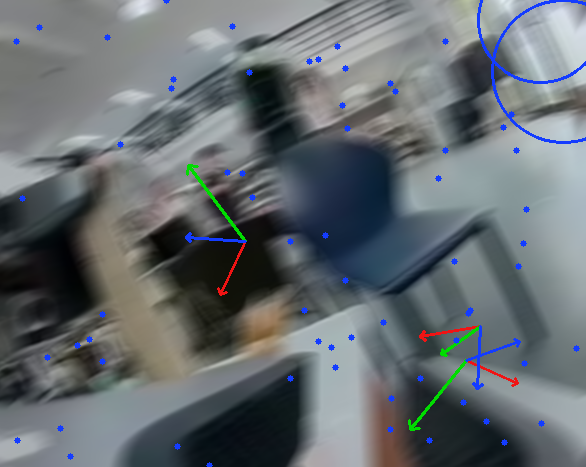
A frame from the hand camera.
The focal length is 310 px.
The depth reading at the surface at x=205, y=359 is 2.05 meters.
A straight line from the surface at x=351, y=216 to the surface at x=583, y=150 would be 2.00 meters long.
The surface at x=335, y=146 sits 1.02 meters from the camera.
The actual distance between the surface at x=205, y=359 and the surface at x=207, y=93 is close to 5.87 meters.
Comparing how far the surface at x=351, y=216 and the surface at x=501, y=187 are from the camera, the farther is the surface at x=501, y=187.
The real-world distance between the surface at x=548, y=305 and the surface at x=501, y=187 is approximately 1.46 meters.
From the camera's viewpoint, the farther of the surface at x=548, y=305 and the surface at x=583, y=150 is the surface at x=583, y=150.
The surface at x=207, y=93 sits 6.32 meters from the camera.
